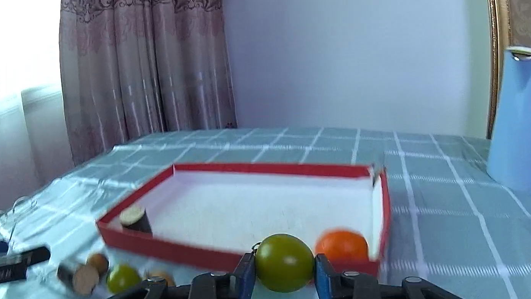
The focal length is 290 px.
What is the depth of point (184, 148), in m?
0.633
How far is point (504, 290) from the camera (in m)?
0.190
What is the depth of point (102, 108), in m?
0.926
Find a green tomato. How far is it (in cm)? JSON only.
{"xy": [123, 275], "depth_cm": 21.8}
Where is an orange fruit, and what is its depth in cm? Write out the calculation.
Position in the image: (341, 245)
Edge pixels: (315, 245), (368, 245)
Span in the image = 368 - 315 = 53 px
Physical span ≈ 4.4 cm
Distance from the camera = focal length × physical span / span in the image = 290 × 4.4 / 53 = 24.1 cm
